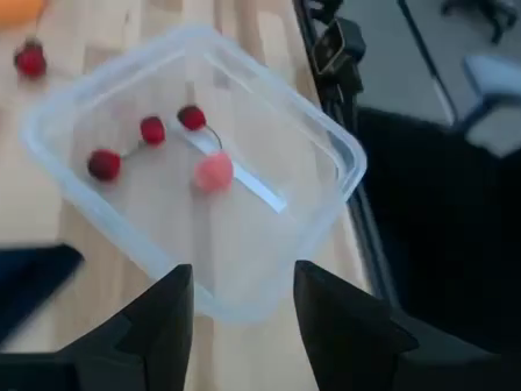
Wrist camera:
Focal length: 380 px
gripper aperture needed for the small red cherry-like fruit seen at 104,162? Answer in a sentence.
The width of the small red cherry-like fruit seen at 104,162 is 2.2 centimeters.
How far into the scene is the small red cherry-like fruit seen at 104,162, counting from the camera? Answer in a sentence.
The distance between the lens and the small red cherry-like fruit seen at 104,162 is 25.6 centimeters.
